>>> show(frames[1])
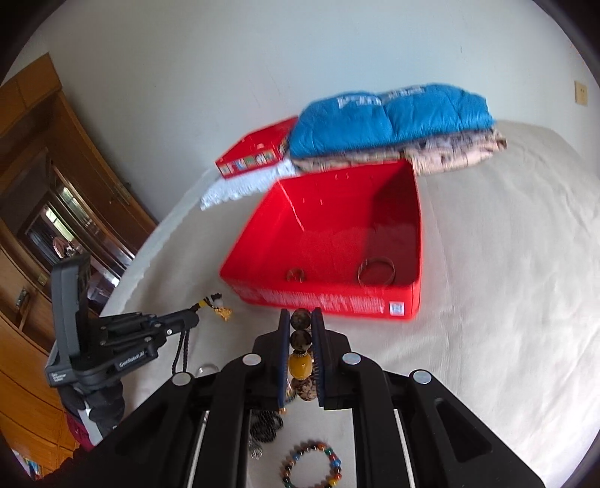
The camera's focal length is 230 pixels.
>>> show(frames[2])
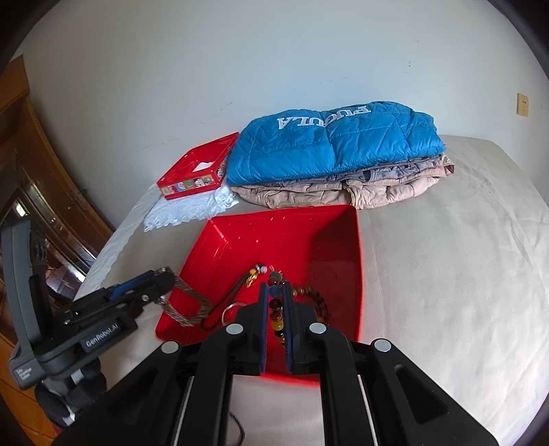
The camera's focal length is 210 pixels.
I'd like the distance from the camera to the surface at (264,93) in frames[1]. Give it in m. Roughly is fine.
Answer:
about 0.65 m
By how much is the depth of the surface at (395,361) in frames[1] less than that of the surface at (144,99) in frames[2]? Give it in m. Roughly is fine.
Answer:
0.38 m
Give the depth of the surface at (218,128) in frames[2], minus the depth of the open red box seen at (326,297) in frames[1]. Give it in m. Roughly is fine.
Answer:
0.42 m
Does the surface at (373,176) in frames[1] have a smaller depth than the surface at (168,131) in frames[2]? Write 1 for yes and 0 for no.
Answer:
1
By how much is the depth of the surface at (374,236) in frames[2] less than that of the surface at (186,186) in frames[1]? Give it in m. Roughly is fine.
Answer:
0.82 m
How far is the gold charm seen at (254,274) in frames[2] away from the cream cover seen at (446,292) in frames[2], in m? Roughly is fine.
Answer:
about 0.29 m
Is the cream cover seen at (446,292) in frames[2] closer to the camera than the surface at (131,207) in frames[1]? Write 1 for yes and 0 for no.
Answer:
1
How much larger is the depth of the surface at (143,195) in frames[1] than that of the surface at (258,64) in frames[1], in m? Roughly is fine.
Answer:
about 0.76 m
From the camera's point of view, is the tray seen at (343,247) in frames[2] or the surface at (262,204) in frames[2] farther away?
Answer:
the surface at (262,204) in frames[2]
